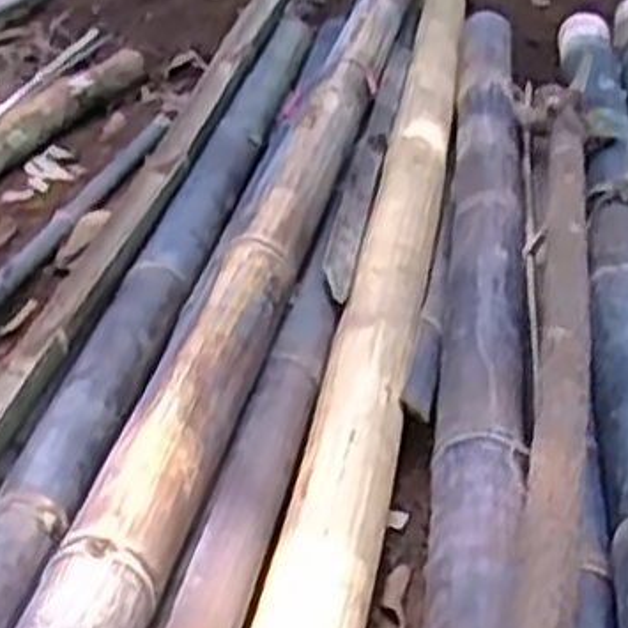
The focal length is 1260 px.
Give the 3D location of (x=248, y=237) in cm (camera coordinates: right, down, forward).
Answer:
(-6.7, -7.8, 128.6)

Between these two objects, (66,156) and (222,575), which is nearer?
(222,575)

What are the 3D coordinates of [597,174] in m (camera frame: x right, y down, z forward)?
(0.327, -0.162, 1.461)

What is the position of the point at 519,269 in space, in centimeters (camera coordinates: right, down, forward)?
(21.7, -4.7, 133.6)

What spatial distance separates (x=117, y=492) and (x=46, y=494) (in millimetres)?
158

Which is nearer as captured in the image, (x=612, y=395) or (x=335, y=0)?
(x=612, y=395)

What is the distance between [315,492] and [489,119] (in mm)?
740

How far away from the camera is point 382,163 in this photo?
1658mm

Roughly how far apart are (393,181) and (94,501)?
0.782 metres

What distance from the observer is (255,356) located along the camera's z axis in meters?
1.159

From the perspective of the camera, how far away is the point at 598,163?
1482 mm

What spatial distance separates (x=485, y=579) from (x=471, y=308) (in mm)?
412

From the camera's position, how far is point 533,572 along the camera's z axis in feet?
2.987

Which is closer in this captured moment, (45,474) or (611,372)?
(45,474)

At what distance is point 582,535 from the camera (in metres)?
0.960

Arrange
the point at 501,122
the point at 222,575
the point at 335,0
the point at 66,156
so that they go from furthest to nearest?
the point at 335,0 → the point at 66,156 → the point at 501,122 → the point at 222,575

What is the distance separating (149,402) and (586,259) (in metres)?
0.528

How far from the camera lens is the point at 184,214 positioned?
153.9 cm

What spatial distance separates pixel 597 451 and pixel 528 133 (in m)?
0.609

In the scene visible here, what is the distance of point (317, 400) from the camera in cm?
116.0

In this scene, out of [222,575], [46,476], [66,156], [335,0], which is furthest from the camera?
[335,0]

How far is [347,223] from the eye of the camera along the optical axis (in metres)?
1.450

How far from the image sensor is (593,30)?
193.0cm
